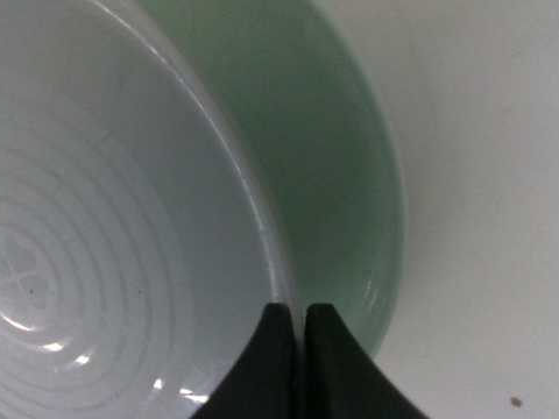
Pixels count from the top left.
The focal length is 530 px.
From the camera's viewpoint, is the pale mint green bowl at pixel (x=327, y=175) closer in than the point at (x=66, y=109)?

no

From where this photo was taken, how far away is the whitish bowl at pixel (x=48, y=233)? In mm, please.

154 mm

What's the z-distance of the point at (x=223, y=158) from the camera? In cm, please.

13.6 cm

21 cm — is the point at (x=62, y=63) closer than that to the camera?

yes

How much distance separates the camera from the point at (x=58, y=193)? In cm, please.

14.8 cm

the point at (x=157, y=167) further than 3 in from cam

yes

